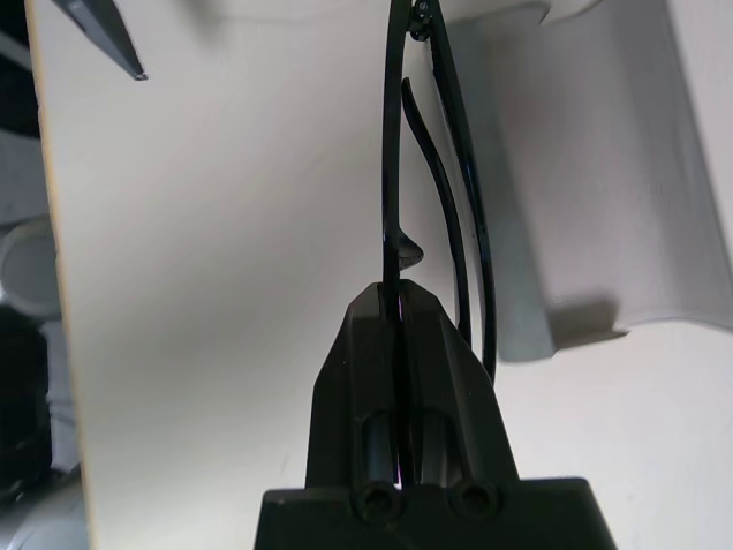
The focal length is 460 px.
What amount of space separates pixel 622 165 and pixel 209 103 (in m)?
0.20

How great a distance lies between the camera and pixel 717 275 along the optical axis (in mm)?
197

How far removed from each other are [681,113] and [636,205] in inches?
1.72

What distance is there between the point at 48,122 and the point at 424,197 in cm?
20.4

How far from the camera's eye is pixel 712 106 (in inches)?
7.63

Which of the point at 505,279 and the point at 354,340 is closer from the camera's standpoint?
the point at 354,340

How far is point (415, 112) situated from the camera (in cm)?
20.9

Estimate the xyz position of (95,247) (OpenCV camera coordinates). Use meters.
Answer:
(-0.144, -0.015, 0.238)

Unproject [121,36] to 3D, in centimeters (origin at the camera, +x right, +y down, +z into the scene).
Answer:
(-11.2, -10.9, 20.4)

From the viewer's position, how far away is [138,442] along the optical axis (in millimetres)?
238

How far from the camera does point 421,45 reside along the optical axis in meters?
0.22

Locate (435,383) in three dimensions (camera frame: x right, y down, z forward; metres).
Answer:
(0.013, 0.021, 0.088)

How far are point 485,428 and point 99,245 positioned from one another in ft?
0.76

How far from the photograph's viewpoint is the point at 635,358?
0.21m

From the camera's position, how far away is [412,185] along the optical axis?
221 millimetres

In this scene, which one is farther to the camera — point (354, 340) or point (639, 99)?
point (639, 99)

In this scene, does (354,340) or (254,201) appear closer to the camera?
(354,340)

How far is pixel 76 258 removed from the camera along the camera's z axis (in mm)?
239

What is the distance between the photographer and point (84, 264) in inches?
9.40

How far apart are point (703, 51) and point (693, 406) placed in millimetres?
158

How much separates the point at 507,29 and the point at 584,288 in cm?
12.7
